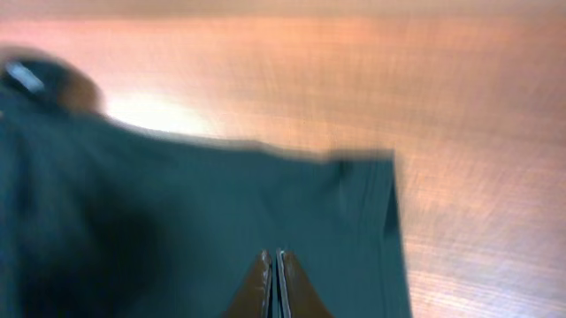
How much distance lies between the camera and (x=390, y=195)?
0.258m

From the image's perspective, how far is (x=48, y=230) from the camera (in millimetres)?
305

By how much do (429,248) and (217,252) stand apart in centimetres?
18.8

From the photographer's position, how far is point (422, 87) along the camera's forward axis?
27.8 cm

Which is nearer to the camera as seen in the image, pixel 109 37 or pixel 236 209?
pixel 236 209

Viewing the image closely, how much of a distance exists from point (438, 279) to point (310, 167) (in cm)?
14.3

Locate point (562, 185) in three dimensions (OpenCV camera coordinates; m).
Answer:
(0.237, 0.023, 0.238)

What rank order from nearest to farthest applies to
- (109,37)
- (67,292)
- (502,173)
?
(502,173), (67,292), (109,37)

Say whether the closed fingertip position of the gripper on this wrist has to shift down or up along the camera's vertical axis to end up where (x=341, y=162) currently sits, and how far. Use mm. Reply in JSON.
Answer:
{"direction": "up", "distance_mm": 30}

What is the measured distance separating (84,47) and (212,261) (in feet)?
1.044

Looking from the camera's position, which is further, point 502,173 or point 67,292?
point 67,292

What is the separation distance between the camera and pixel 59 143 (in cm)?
33.1

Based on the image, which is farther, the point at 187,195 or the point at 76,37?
the point at 76,37

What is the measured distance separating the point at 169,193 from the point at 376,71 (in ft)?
0.804

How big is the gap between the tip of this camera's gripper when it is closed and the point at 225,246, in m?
0.190

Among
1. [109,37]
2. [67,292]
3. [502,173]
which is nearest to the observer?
[502,173]

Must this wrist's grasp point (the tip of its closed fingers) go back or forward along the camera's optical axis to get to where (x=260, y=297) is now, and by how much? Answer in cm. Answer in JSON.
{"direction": "back", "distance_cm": 3.2}

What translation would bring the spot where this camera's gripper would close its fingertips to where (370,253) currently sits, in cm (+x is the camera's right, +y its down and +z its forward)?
(7.9, 4.8, 15.4)

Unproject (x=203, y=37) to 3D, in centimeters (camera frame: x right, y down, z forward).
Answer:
(-9.0, -14.2, 33.5)

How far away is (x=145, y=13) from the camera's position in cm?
33.7

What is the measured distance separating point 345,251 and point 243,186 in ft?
0.367

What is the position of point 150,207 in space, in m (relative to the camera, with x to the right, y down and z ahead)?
(-0.133, 0.050, 0.293)

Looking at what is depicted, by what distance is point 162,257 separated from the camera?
27.8 cm

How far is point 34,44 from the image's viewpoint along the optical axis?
37.9cm

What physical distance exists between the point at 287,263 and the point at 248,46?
0.290m

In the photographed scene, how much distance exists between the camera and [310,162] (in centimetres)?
27.8

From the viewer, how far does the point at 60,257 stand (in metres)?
0.295
